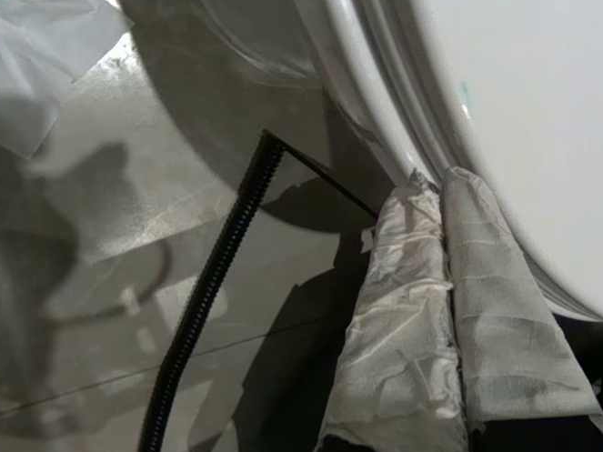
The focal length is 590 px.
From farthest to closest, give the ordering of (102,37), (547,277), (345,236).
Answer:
1. (345,236)
2. (102,37)
3. (547,277)

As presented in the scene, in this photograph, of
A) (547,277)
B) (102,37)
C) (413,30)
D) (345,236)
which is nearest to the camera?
(413,30)

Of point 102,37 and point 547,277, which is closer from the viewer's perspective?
point 547,277

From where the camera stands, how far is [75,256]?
618 mm

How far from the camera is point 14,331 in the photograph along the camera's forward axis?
24.20 inches

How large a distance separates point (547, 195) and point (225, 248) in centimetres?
47.0

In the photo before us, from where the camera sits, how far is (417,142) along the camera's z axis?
23.0 cm

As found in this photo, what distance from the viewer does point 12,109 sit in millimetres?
571

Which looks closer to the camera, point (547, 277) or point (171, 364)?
point (547, 277)

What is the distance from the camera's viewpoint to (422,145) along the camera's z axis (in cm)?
22.9

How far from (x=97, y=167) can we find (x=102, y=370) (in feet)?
0.703

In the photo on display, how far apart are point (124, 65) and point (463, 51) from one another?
1.540 ft

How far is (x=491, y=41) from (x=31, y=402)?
602mm

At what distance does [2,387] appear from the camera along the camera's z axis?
621 mm

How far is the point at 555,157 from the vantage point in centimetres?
21.8

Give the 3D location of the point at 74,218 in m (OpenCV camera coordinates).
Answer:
(-0.220, -0.007, 0.611)

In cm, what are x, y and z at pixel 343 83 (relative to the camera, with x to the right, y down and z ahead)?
(1.7, -5.7, 23.7)

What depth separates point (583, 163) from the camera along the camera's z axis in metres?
0.224

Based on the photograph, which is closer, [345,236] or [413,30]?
[413,30]

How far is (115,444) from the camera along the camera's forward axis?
0.671 metres

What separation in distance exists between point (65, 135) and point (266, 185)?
19.8 centimetres

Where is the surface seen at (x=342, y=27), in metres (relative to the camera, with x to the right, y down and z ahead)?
(0.015, -0.073, 0.218)

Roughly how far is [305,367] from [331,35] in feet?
1.858
